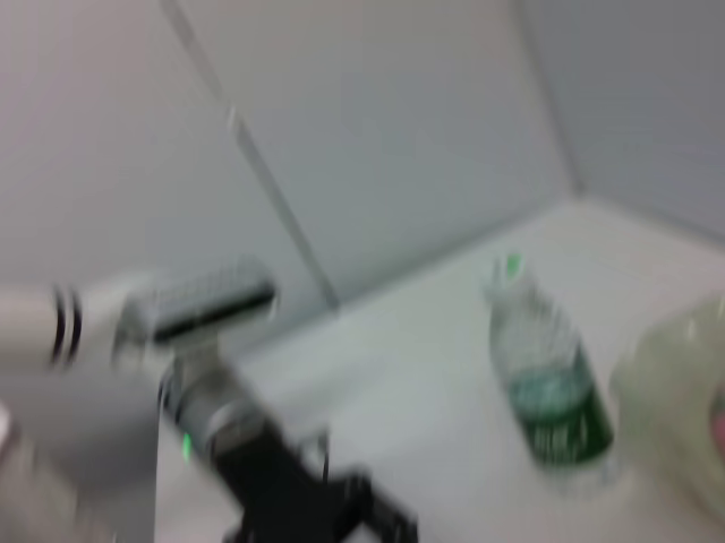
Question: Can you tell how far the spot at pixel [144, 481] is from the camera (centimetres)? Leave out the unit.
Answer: 91.8

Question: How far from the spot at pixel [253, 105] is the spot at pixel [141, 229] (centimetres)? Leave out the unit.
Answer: 19.4

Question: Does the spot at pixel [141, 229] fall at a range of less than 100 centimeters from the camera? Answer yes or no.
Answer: yes

